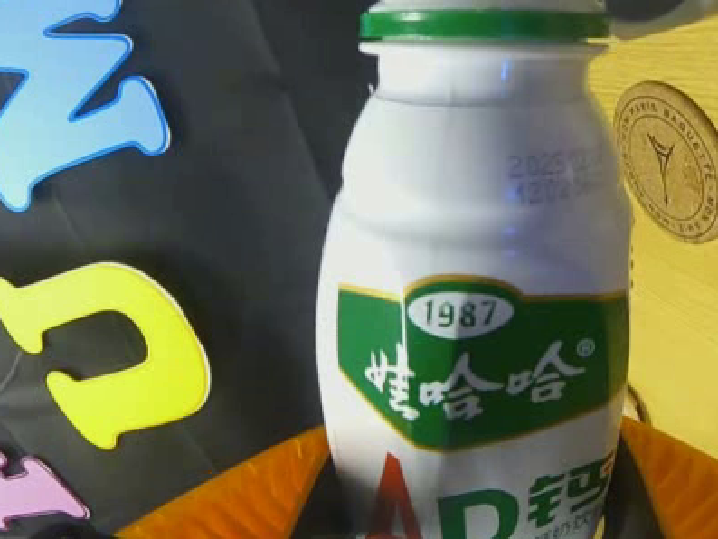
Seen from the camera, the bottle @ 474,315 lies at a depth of 8 centimeters.
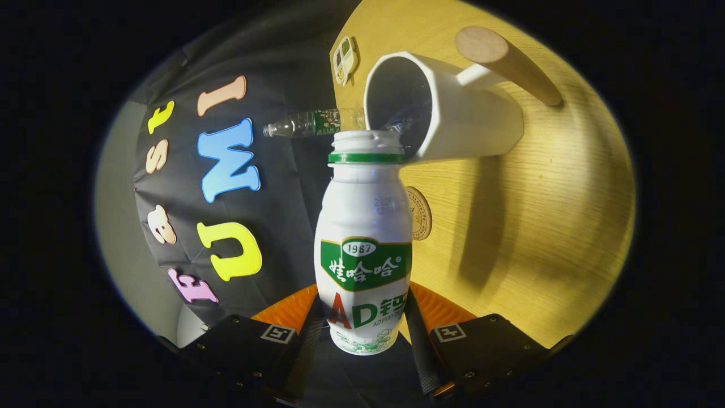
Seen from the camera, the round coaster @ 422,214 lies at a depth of 27 centimeters.
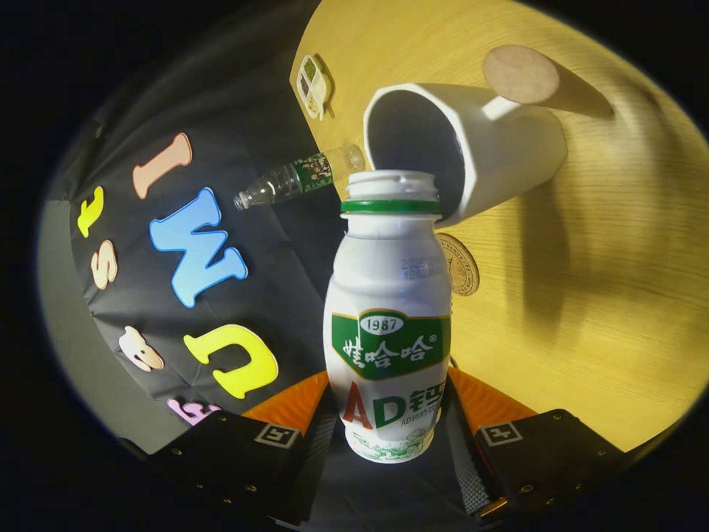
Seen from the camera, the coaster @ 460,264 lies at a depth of 26 centimeters.
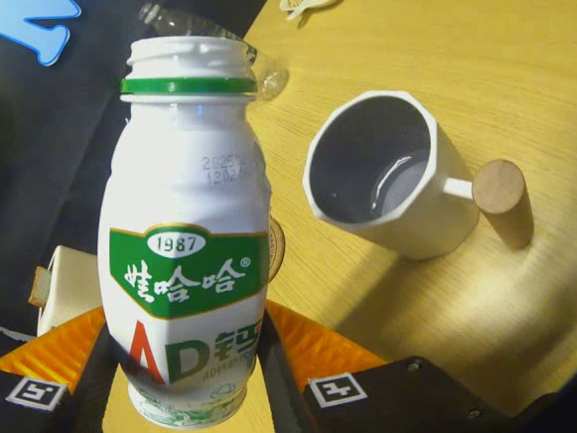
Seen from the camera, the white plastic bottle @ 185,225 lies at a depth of 8 centimeters.
